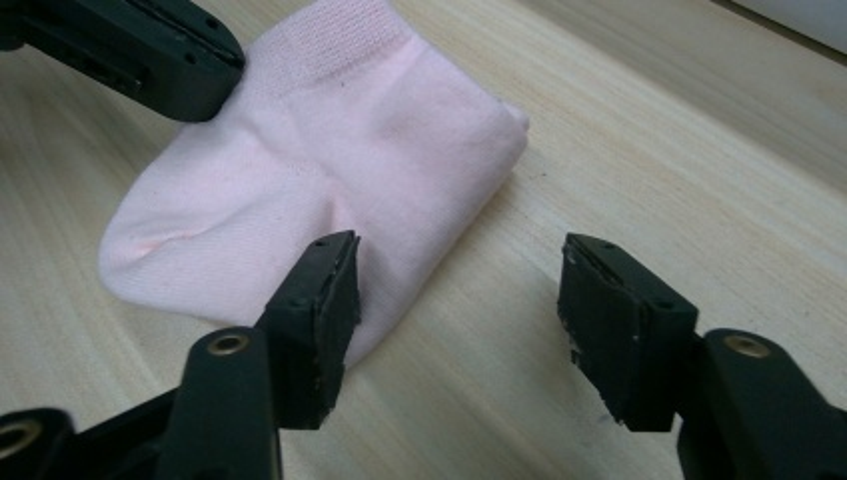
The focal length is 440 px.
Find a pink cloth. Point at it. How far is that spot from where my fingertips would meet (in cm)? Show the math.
Where the fingertips would meet: at (457, 265), depth: about 11.2 cm
Pink cloth: at (356, 141), depth: about 9.9 cm
Forward = object depth - fingertip depth = 9.9 - 11.2 = -1.3 cm
Right of the fingertips: about -2.4 cm
Down from the fingertips: about -2.9 cm
Total distance = sqrt(forward^2 + right^2 + down^2) = sqrt((-1.3)^2 + (-2.4)^2 + (-2.9)^2) = 4.0 cm
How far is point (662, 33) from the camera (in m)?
0.144
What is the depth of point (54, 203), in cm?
13.4
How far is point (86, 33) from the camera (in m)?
0.100
